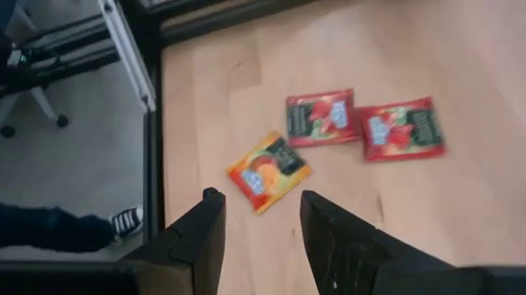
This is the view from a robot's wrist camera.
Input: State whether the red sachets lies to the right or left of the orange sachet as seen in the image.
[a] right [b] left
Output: a
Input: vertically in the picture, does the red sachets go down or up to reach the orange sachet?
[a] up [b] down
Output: b
